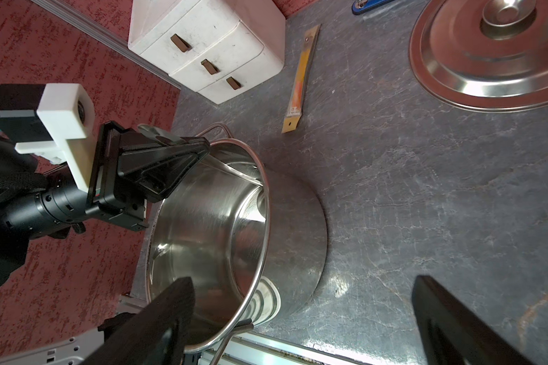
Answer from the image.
hand-cam up/down offset from the gripper axis to the steel lid seen at [533, 25] = 0.093 meters up
end effector advance needed to reach the steel lid seen at [533, 25] = 0.296 meters
the steel lid seen at [533, 25] left/right of gripper = right
